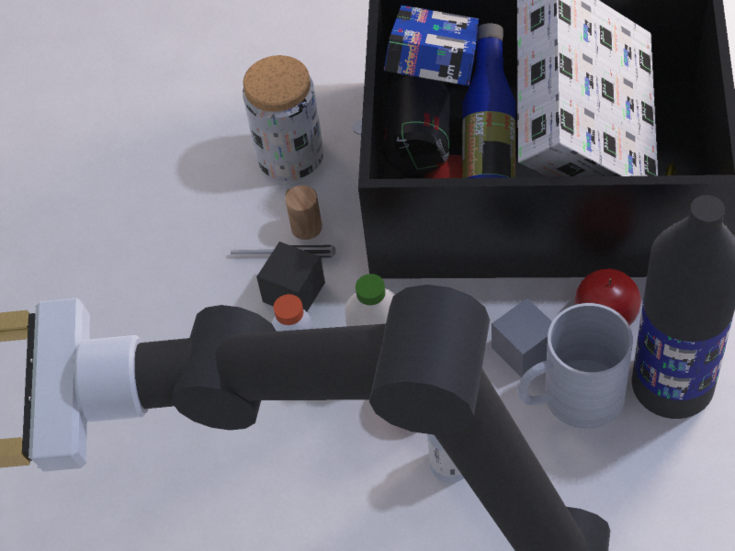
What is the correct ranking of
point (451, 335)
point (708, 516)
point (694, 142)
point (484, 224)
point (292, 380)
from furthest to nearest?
point (694, 142)
point (484, 224)
point (708, 516)
point (292, 380)
point (451, 335)

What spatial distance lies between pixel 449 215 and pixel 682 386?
0.302m

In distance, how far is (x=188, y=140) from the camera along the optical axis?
1788 millimetres

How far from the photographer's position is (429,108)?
1617 millimetres

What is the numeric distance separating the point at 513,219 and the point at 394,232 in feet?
0.428

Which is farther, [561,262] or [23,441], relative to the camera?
[561,262]

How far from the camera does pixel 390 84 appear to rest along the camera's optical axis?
166.9 centimetres

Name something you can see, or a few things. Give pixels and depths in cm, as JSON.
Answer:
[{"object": "bottle", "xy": [489, 113], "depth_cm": 160.7}, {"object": "mug", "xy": [583, 350], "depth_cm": 154.8}]

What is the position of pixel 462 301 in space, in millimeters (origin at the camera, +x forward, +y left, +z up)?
(985, -65, -18)

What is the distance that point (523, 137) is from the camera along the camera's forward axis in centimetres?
152.2

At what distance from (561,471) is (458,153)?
0.437m

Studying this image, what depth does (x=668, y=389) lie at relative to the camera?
1474mm

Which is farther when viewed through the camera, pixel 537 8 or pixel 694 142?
pixel 694 142

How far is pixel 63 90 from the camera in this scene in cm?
185.1

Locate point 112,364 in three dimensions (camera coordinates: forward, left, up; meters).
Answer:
(1.165, 0.206, -0.072)

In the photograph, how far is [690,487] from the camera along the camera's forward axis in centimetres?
147.5

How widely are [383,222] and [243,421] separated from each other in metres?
0.434

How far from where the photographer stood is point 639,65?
1.622 m
